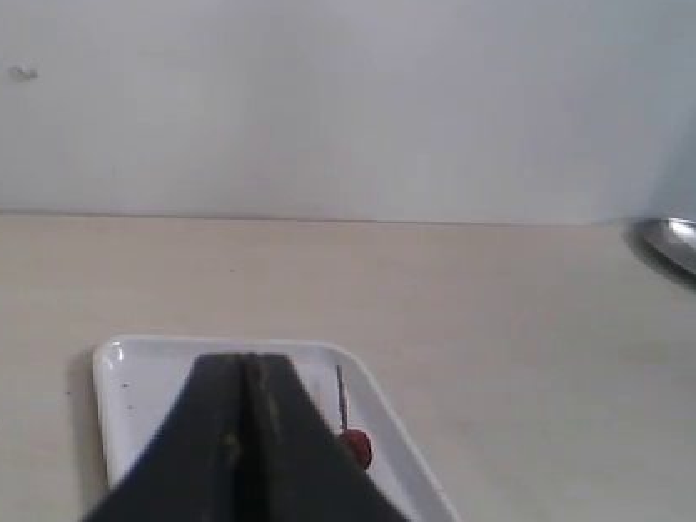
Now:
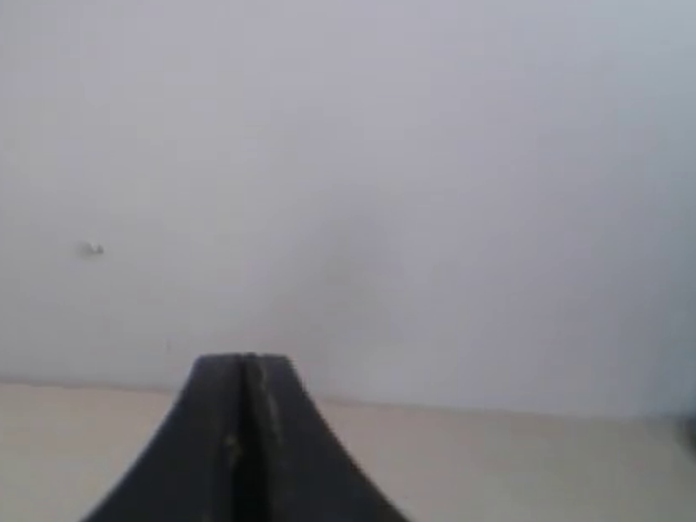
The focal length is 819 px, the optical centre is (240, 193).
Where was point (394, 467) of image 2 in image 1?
[349, 282]
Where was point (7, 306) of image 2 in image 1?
out of view
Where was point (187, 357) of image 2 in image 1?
[136, 183]
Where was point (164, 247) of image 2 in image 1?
[103, 67]
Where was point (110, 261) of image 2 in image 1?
[45, 83]
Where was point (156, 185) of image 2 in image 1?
out of view
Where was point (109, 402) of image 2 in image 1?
[56, 231]
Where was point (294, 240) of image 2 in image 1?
[244, 56]
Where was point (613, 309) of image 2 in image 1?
[572, 116]
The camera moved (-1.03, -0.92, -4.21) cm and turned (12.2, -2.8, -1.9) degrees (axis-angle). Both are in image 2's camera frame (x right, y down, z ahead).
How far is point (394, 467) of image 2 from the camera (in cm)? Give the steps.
In image 1: (349, 282)
Lens distortion: small
Without the rotation = (349, 282) rotated by (-12.2, 2.8, 1.9) degrees = (390, 472)
Parallax in y = 472 - 467 = 5 px, too small to triangulate
Depth by eye ≈ 72.5 cm
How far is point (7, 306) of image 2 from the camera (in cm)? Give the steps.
In image 1: out of view, so can't triangulate
Depth by eye ≈ 69.5 cm
